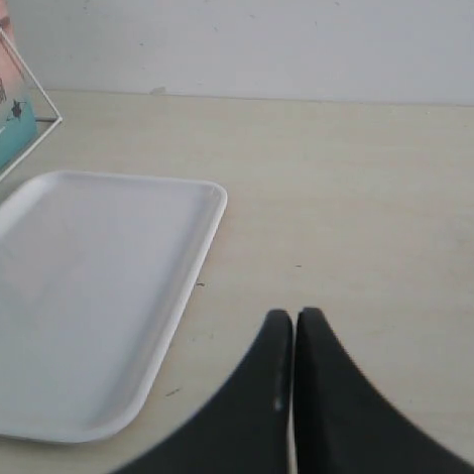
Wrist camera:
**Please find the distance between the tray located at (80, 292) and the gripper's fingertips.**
Around 11.8 inches.

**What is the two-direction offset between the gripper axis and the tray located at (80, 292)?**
6.3 inches left, 4.5 inches down.

